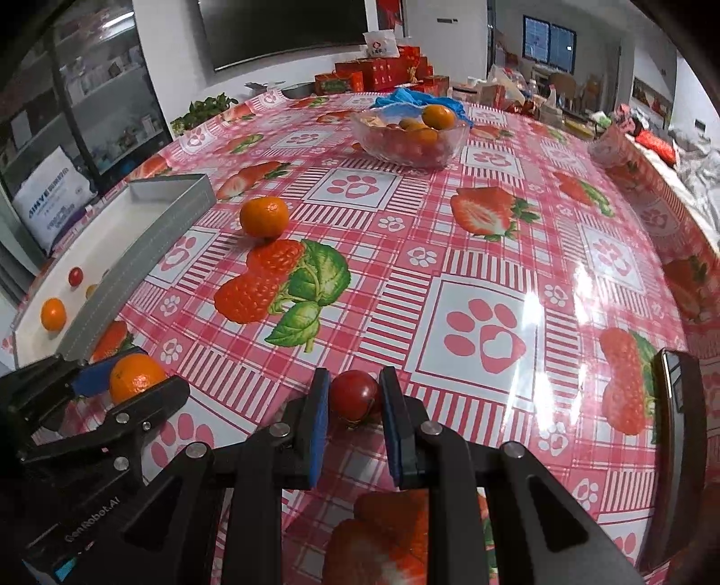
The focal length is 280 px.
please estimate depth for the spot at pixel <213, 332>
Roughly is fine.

16 centimeters.

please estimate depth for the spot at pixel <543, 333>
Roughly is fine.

13 centimeters.

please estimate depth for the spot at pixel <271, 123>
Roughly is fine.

42 centimeters.

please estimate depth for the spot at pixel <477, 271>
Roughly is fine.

16 centimeters.

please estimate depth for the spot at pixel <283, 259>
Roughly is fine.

19 centimeters.

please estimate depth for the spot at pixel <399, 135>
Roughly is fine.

21 centimeters.

